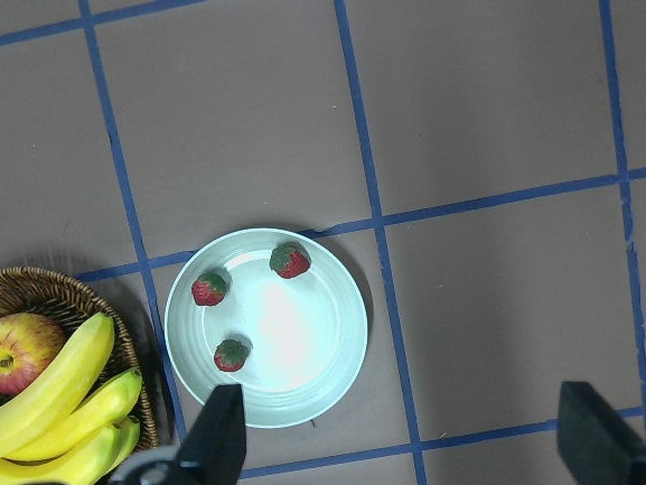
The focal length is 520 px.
The plate seen at 303,342 appears at a camera distance of 0.526 metres.
The horizontal offset in the image from the tool tip to the plate seen at 303,342 is 0.079 metres left.
